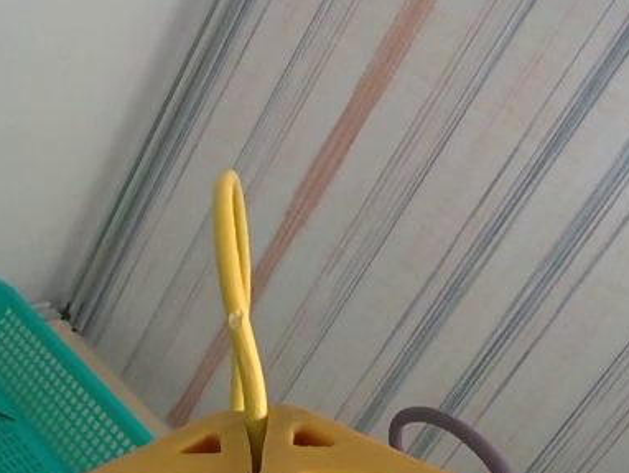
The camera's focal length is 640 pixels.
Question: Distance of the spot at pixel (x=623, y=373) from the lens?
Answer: Relative to the camera, the spot at pixel (x=623, y=373) sits at a depth of 0.735 m.

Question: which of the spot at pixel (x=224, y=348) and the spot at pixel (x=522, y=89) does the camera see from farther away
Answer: Of the spot at pixel (x=224, y=348) and the spot at pixel (x=522, y=89), the more remote from the camera is the spot at pixel (x=224, y=348).

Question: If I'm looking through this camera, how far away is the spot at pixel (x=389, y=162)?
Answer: In this image, the depth of the spot at pixel (x=389, y=162) is roughly 0.824 m.

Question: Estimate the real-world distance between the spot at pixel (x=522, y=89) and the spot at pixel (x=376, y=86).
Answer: Between the spot at pixel (x=522, y=89) and the spot at pixel (x=376, y=86), the distance is 0.176 m.

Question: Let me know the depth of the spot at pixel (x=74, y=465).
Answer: Along the camera's viewing axis, the spot at pixel (x=74, y=465) is 0.722 m out.

